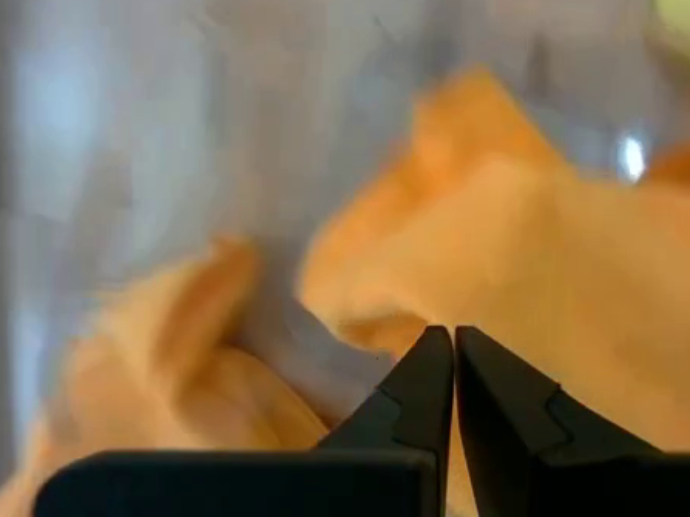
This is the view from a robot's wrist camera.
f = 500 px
Prompt: Taking depth into account, what's the distance between the spot at pixel [412, 118] and the spot at pixel [406, 369]?
Response: 0.152 metres

Prompt: Taking depth into account, what's the distance between the spot at pixel [173, 147] and the spot at pixel [372, 88]?
Response: 0.102 metres

Prompt: Taking depth into account, what's the distance between the spot at pixel [261, 474] and the spot at pixel [187, 36]?
Response: 0.245 metres

Prompt: Looking at this photo, what's the depth of the spot at pixel [187, 36]?
Response: 0.240 metres

